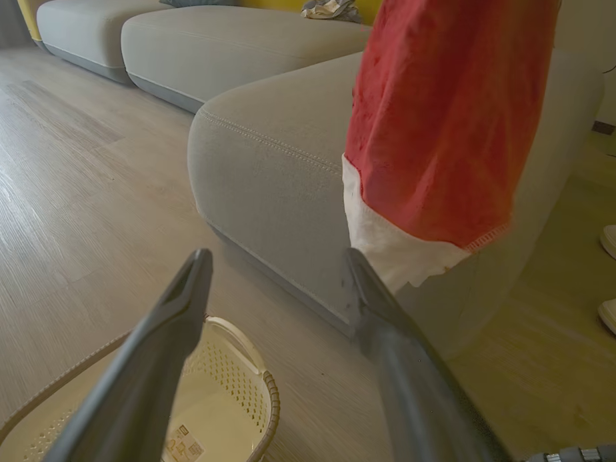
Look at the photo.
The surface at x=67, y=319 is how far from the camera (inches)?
approx. 23.1 inches
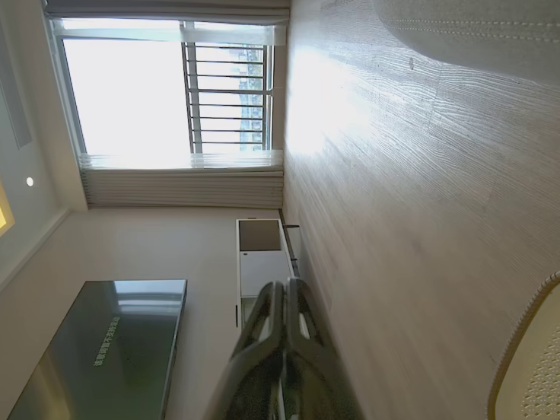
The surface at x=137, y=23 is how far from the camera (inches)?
approx. 122.9 inches
